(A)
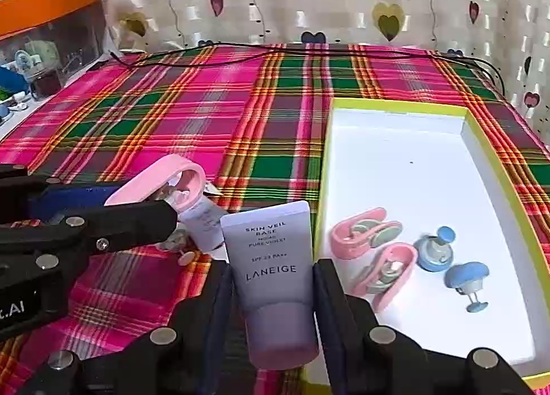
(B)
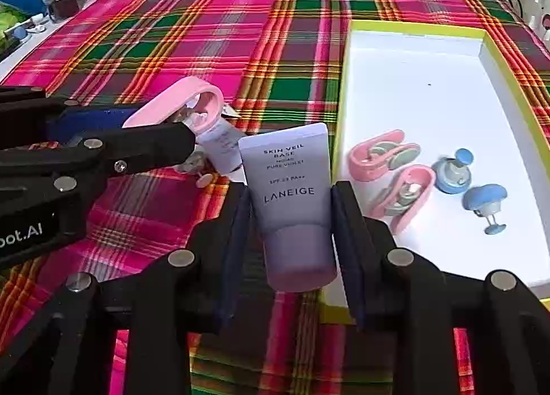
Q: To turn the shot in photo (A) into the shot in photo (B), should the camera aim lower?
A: yes
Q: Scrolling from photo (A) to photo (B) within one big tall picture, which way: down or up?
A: down
